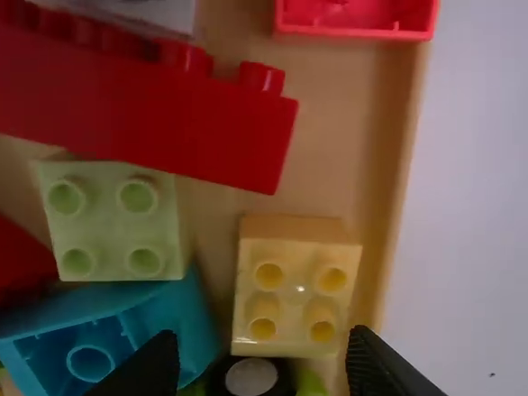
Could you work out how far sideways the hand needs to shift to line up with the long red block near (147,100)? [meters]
My estimate is 0.022 meters to the left.
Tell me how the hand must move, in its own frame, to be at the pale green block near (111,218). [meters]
It's 0.037 meters to the left, 0.035 meters up and 0.007 meters forward.
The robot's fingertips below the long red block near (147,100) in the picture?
Yes.
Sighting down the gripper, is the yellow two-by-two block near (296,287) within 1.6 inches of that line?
yes
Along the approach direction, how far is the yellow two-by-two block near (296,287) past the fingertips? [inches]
About 0.3 inches.
